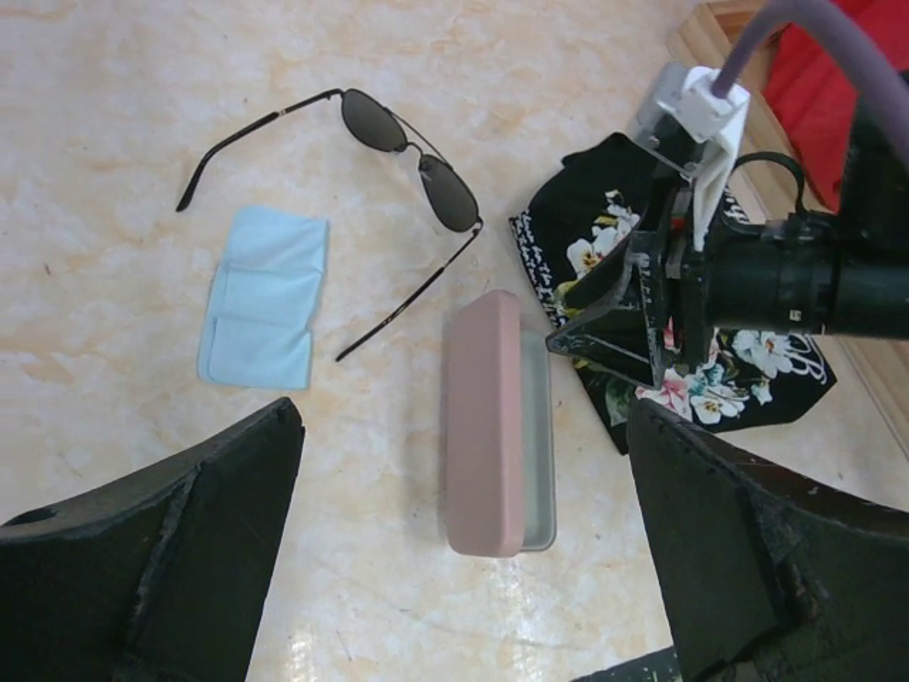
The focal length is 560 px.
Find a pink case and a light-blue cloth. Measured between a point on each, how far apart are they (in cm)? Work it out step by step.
Pink case: pixel (485, 448), depth: about 34.1 cm
Light-blue cloth: pixel (266, 287), depth: about 37.7 cm
Gap across the image: about 17.9 cm
Depth gap = 37.7 - 34.1 = 3.6 cm
Distance = sqrt(gap across the image^2 + depth gap^2) = sqrt(17.9^2 + 3.6^2) = 18.3 cm
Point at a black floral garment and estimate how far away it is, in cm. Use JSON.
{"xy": [761, 377], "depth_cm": 47.5}
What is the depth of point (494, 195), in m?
0.47
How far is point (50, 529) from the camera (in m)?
0.07
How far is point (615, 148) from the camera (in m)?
0.52
